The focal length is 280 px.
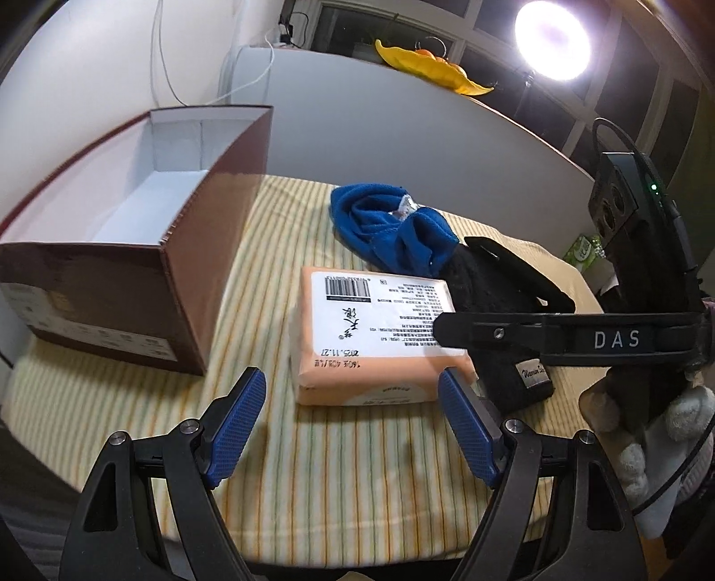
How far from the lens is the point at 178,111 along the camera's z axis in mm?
251

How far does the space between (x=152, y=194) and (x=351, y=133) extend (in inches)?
17.54

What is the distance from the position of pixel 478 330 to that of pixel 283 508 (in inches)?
5.63

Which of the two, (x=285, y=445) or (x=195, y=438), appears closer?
(x=195, y=438)

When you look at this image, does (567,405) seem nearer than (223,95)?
Yes

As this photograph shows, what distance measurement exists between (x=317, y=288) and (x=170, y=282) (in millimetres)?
90

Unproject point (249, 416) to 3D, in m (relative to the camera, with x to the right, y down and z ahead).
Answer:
(-0.040, 0.045, 0.093)

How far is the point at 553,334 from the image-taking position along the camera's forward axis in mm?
86

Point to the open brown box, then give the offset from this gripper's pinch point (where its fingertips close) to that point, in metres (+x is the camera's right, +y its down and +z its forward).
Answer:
(134, 250), offset (-0.088, -0.054, -0.047)

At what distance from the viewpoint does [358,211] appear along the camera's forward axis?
0.921 feet

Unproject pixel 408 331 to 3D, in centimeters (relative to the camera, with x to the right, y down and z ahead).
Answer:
(3.3, 2.0, 16.3)

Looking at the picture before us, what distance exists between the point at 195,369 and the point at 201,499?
125 millimetres

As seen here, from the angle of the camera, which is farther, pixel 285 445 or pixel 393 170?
pixel 393 170

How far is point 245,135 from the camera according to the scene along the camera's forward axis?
0.184 m

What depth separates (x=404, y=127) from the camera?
530mm

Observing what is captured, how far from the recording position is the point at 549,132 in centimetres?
108.2

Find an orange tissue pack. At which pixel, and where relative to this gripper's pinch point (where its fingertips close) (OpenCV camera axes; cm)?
(380, 330), offset (1.6, -1.6, 2.9)

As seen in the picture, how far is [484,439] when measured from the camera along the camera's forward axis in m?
0.070

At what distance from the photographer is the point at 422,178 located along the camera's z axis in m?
0.626
